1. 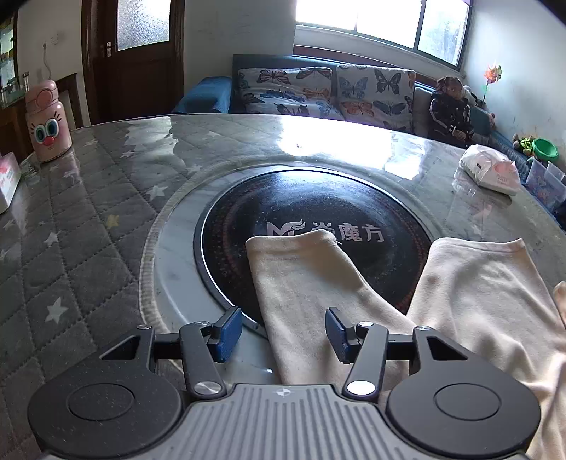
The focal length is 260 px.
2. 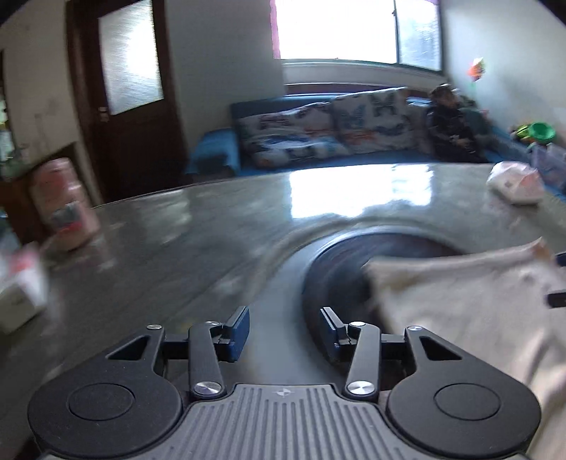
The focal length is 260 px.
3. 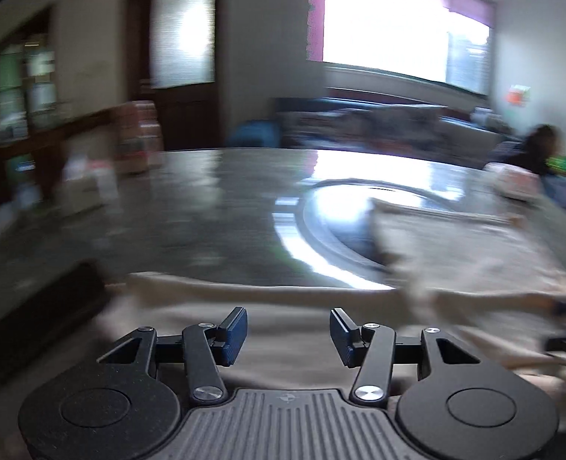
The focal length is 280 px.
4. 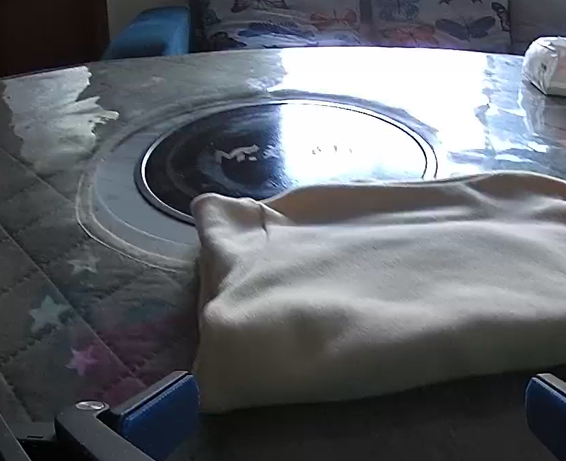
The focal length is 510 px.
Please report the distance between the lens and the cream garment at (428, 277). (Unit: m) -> around 0.230 m
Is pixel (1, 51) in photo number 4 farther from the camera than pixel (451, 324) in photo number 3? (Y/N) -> Y
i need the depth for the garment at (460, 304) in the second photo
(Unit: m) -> around 0.209 m
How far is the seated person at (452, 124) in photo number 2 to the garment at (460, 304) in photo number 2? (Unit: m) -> around 1.931 m
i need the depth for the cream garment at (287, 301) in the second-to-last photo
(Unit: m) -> around 0.218 m
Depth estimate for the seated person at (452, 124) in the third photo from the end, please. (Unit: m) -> around 1.488 m
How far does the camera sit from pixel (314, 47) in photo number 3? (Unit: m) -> around 1.731 m
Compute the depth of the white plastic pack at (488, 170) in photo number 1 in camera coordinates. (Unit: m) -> around 0.358 m
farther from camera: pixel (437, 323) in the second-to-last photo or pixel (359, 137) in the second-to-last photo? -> pixel (359, 137) in the second-to-last photo
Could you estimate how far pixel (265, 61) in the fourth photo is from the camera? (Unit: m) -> around 0.643 m
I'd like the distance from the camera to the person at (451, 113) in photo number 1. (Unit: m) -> around 1.447 m
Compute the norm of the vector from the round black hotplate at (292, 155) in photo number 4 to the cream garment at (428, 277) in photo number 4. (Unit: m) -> around 0.208 m
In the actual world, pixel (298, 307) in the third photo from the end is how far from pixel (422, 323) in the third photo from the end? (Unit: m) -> around 0.113 m
